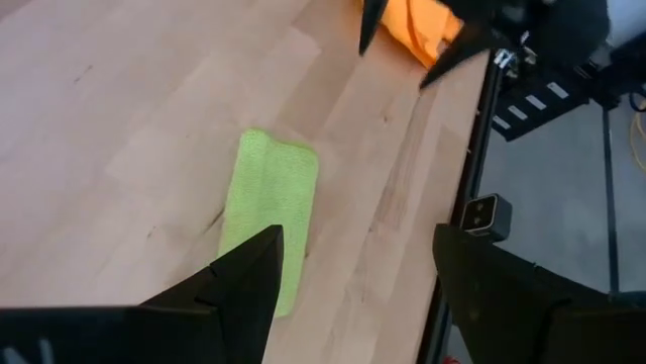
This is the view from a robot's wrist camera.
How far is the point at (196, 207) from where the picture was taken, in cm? 28.4 cm
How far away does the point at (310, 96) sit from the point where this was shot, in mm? 371 mm
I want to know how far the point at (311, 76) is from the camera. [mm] 382 mm
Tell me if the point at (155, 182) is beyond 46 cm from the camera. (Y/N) N
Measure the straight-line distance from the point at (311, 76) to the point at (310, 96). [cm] 2.8 cm
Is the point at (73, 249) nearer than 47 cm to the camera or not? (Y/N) Y
